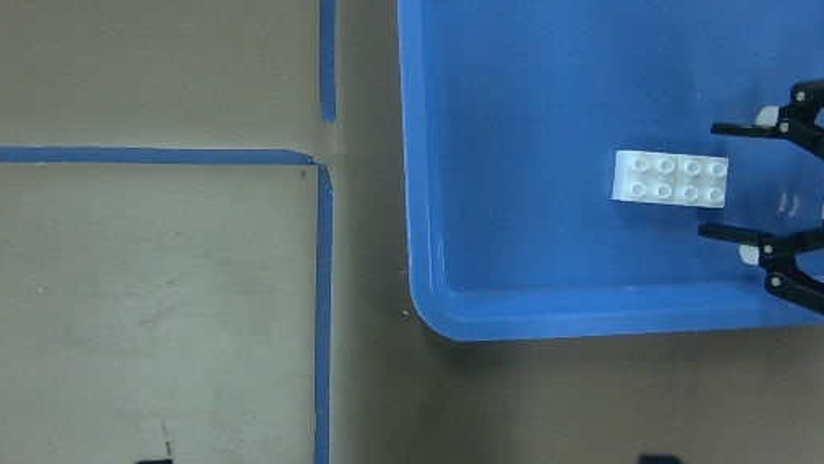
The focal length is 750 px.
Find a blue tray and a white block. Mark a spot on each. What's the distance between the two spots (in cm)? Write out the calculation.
Blue tray: at (576, 31), depth ~ 49.1 cm
White block: at (648, 177), depth ~ 47.7 cm
Difference in the image plane ~ 10.4 cm
Depth difference = 49.1 - 47.7 = 1.4 cm
Straight-line distance = sqrt(difference in the image plane**2 + depth difference**2) = sqrt(10.4**2 + 1.4**2) = 10.5 cm
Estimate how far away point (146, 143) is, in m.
0.493
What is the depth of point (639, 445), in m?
0.506
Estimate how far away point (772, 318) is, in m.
0.475
